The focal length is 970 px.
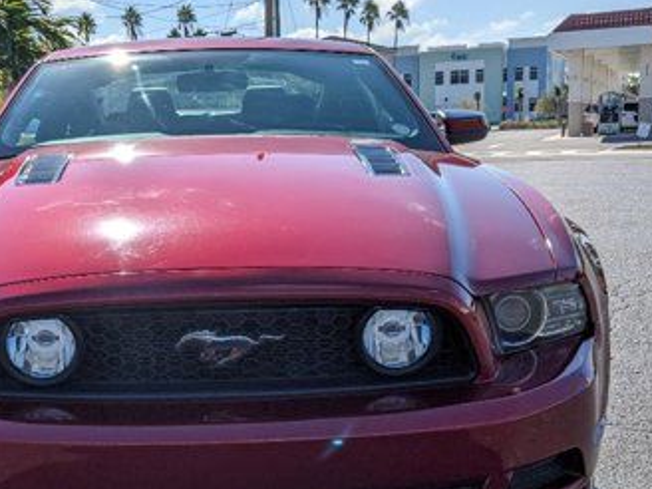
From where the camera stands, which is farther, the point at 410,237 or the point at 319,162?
the point at 319,162

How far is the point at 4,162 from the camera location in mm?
2960

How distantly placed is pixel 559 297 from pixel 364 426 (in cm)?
59

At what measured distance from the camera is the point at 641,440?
147 inches

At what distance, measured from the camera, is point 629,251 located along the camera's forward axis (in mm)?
8680

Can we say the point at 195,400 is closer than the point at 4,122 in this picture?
Yes

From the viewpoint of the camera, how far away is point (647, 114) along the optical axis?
46.3 metres

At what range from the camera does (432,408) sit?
75.2 inches

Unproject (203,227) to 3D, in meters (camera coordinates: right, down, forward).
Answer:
(-0.27, -0.04, 2.12)

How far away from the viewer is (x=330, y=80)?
3.69 m

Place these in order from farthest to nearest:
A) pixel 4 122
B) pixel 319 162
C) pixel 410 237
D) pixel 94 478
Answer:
pixel 4 122, pixel 319 162, pixel 410 237, pixel 94 478

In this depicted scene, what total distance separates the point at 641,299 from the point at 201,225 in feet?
16.3

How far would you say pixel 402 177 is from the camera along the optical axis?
8.42 feet

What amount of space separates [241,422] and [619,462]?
2087 millimetres

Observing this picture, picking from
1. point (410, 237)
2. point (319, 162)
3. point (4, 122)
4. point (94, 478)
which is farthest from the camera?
point (4, 122)

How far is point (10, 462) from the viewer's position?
70.4 inches

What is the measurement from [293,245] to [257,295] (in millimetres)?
182

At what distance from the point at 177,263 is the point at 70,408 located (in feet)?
1.19

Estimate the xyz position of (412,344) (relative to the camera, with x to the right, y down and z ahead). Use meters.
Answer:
(0.17, 0.21, 2.01)

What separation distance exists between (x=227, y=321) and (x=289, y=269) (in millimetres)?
163

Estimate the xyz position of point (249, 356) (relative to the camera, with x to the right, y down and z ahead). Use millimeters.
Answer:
(-156, 229, 1971)

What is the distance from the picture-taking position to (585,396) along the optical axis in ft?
6.87

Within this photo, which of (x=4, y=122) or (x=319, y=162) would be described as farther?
(x=4, y=122)
